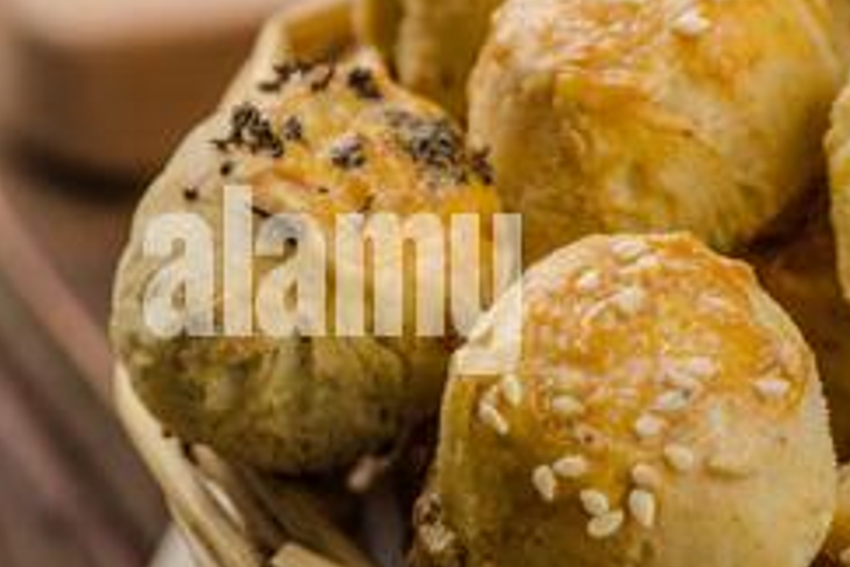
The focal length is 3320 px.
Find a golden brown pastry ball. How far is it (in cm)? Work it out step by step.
Location: (627, 439)
Endpoints: (411, 558), (806, 348)
Apparent span = √((806 − 411)² + (558 − 348)²) = 447 px
Actual span ≈ 4.5 cm
Depth = focal length × actual span / apparent span = 3320 × 4.5 / 447 = 33.4 cm
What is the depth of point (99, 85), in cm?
49.5
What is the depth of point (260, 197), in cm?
34.8
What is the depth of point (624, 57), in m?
0.350
